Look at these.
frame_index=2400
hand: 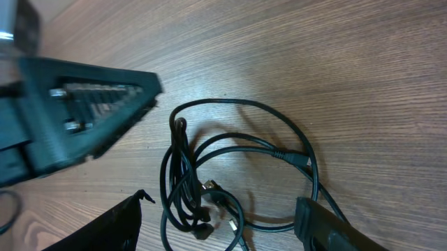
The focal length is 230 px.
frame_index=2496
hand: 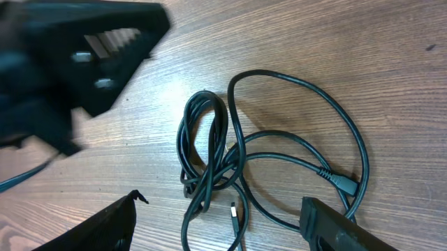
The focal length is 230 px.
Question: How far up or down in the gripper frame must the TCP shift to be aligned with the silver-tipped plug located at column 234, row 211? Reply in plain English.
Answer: That's 128 mm down, gripper frame.

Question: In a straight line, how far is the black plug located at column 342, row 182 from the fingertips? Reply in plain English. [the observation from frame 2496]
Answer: The gap is 161 mm.

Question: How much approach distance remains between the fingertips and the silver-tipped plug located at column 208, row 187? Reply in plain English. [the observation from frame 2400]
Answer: Roughly 167 mm.

